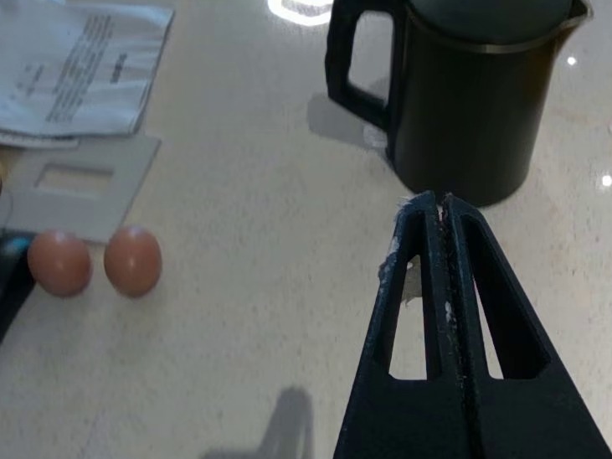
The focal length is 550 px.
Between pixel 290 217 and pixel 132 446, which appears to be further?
pixel 290 217

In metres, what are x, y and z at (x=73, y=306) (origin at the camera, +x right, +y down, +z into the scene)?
(-0.194, 0.066, 0.491)

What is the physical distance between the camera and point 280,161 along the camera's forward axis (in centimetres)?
53.7

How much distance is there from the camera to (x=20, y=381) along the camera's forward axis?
0.47 metres

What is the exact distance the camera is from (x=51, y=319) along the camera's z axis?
1.606ft

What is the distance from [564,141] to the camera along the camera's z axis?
1.672 ft

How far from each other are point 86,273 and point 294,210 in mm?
182

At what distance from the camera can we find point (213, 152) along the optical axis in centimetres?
55.0

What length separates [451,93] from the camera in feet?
1.25

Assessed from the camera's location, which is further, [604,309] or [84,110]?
[84,110]

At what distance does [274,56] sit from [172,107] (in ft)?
0.41

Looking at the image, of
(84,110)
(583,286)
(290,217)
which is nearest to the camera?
(583,286)

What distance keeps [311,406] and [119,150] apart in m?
0.32

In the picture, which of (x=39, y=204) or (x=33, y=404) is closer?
(x=33, y=404)

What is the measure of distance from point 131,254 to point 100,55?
27.5 centimetres

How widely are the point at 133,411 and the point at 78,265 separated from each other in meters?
0.13

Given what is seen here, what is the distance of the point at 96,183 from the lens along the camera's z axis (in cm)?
54.5

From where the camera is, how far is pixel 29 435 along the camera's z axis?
1.446ft

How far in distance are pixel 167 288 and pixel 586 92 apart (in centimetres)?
46.2

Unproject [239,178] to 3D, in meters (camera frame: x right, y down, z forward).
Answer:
(-0.061, -0.048, 0.532)

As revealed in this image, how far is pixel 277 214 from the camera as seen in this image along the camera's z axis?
508 millimetres

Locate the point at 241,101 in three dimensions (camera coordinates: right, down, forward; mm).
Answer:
(-64, -132, 581)

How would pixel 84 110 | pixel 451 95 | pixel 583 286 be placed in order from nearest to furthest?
pixel 451 95, pixel 583 286, pixel 84 110
